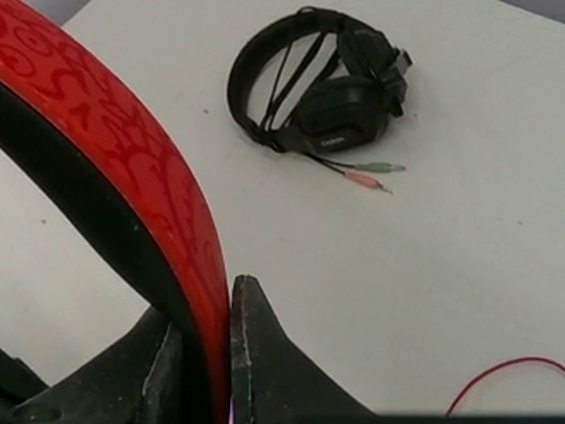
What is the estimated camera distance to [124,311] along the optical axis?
638 millimetres

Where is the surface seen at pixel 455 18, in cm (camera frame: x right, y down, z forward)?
(18.3, -20.6, 72.3)

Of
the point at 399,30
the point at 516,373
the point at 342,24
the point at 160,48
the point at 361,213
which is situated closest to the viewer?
the point at 516,373

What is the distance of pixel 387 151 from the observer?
65.6 centimetres

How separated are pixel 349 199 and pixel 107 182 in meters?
0.551

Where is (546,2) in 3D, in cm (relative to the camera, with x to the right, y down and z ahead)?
(26.6, -21.1, 69.1)

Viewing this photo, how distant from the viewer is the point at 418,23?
73.4cm

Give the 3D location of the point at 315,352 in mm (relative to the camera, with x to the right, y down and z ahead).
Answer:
(27, 118, 568)

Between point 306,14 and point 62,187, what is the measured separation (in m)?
0.657

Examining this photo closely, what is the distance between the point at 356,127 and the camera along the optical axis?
2.044 ft

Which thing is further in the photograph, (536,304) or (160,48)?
(160,48)

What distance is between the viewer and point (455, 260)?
0.579m

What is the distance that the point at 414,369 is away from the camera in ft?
1.768

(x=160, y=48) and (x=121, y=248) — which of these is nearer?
(x=121, y=248)

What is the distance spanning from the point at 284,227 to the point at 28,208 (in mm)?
306

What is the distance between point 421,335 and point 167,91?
0.416 m

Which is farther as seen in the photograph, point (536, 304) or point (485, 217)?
point (485, 217)

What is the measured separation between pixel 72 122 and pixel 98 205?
0.013m

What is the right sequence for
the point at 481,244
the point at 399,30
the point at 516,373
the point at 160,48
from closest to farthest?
the point at 516,373 < the point at 481,244 < the point at 399,30 < the point at 160,48

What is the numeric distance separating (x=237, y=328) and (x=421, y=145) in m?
0.554

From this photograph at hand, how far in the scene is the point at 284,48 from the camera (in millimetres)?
751

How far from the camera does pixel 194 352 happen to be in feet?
0.362

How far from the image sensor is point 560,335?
524 millimetres
